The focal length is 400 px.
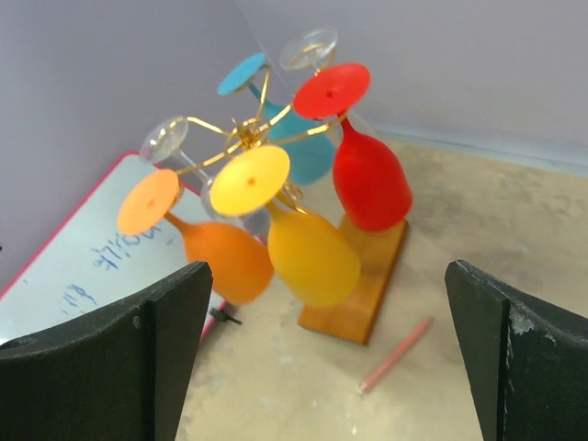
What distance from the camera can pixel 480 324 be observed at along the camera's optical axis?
0.370 ft

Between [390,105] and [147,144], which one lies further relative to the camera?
[390,105]

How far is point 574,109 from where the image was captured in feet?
1.639

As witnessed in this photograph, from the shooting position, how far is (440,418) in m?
0.465

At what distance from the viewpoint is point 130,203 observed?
41.8 cm

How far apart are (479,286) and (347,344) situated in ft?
1.640

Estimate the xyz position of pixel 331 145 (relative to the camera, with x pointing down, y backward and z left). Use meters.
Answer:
(-0.105, -0.561, -0.053)

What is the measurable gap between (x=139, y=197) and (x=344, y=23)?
17.46 inches

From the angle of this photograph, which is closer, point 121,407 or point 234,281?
point 121,407

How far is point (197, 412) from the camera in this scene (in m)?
0.655

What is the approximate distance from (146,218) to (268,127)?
152mm

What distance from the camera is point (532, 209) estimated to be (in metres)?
0.553

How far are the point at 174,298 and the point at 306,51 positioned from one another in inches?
14.87

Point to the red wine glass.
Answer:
(370, 184)

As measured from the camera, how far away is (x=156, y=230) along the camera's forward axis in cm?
72.1

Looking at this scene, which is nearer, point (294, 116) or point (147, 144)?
point (147, 144)

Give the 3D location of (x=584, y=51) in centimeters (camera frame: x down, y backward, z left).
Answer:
(-19.6, -43.1, -33.7)

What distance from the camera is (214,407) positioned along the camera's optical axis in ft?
2.113
